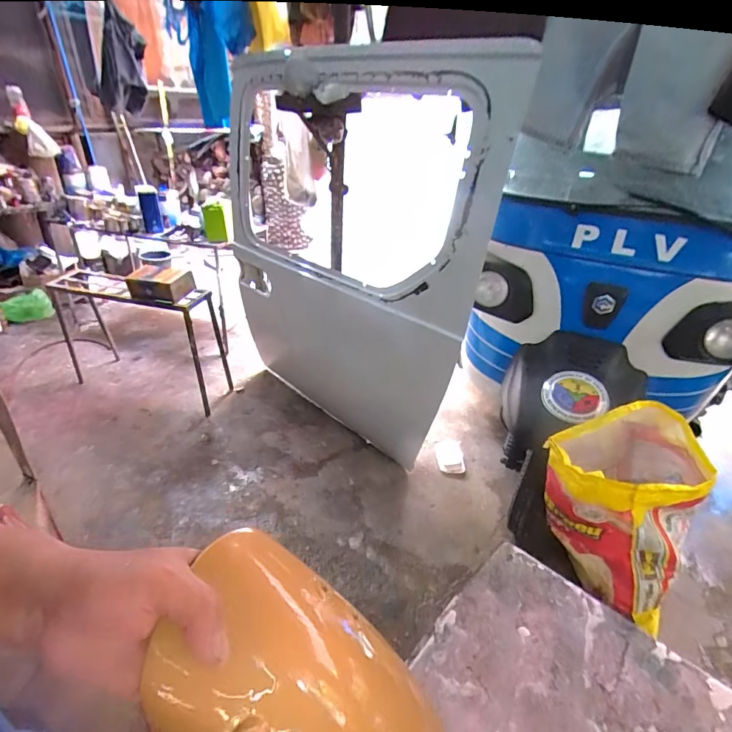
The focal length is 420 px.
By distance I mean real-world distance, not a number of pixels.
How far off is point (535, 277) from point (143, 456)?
5.577 ft

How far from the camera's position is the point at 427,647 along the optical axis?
2.019 ft

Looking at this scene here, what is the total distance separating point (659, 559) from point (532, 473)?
40.8 cm

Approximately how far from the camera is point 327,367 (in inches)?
82.36

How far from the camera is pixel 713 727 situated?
0.551 m

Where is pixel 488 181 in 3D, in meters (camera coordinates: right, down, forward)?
(0.343, -0.518, 1.182)

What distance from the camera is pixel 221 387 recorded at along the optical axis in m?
2.195

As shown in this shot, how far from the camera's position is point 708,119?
3.050ft

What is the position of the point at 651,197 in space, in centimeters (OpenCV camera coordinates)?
(85.3, -50.4, 125.8)

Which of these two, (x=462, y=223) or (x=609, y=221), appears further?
(x=609, y=221)

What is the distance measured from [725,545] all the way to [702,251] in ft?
3.802

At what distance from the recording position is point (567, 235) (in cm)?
141.3

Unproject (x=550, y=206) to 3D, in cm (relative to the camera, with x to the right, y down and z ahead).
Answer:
(63.0, -54.4, 143.3)

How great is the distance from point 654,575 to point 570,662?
0.876m

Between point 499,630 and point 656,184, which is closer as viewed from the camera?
point 499,630

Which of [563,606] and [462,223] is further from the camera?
[462,223]

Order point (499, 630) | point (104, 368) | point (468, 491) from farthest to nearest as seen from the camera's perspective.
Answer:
point (104, 368) → point (468, 491) → point (499, 630)

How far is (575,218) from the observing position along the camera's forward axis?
54.61 inches

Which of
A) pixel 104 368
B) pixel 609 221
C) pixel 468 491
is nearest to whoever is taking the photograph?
pixel 609 221

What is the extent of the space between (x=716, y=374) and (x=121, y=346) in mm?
2863

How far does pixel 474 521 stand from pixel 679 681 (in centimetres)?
110.8

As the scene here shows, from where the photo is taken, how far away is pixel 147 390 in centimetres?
209.2

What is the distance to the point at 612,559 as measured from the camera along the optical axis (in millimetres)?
1244
